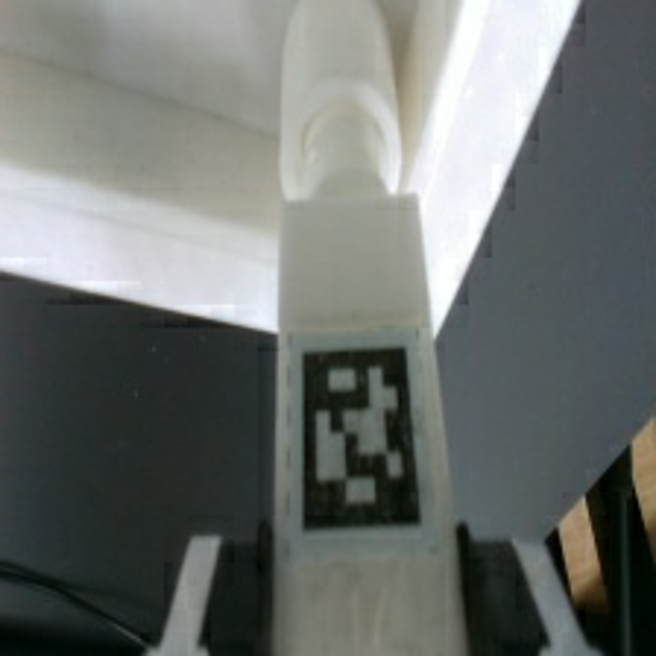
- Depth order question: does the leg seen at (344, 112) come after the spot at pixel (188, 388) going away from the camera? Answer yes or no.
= no
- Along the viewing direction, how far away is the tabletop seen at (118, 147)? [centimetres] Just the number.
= 13.4
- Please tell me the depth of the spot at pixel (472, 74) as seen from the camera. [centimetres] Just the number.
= 11.4
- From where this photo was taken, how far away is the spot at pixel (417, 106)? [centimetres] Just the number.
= 12.5
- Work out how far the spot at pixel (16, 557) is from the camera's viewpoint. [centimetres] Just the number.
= 31.5
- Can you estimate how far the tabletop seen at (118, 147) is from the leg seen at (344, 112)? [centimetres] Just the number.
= 7.0
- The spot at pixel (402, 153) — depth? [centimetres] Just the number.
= 13.3
